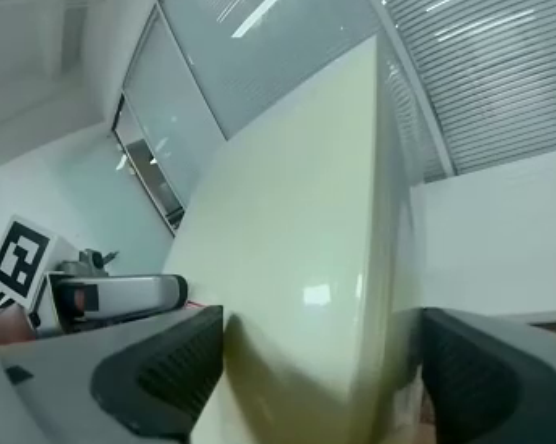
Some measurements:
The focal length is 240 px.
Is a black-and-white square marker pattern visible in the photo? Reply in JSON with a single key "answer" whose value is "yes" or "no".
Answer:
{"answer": "yes"}
depth of the spot @ <296, 302>
Give it in inches.
Answer:
About 3.9 inches from the camera.
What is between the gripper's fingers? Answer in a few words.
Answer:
A glossy, pale yellow, box-like object
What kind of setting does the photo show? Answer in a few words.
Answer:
Indoor room with glass partitions and blinds
How much distance separates the camera from the spot at <361, 213>? Give it in inches.
Answer:
I'd say 3.6 inches.
Quick one: depth of the spot at <131, 149>? Give it in inches.
Answer:
Roughly 96.9 inches.
